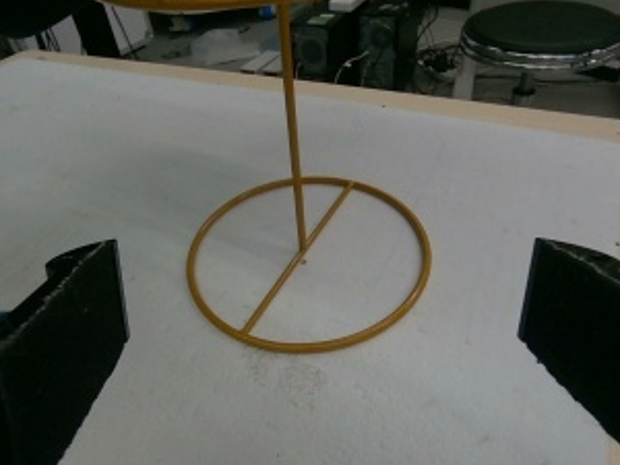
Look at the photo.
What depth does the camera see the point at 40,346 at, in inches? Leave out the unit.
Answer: 2.4
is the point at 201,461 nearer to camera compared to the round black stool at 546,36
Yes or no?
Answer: Yes.
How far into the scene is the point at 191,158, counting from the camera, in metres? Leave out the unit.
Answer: 0.399
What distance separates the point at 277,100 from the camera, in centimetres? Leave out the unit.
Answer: 47.2
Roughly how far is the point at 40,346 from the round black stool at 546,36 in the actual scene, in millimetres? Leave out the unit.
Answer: 1092
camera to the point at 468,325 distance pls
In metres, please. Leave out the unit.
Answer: 0.250
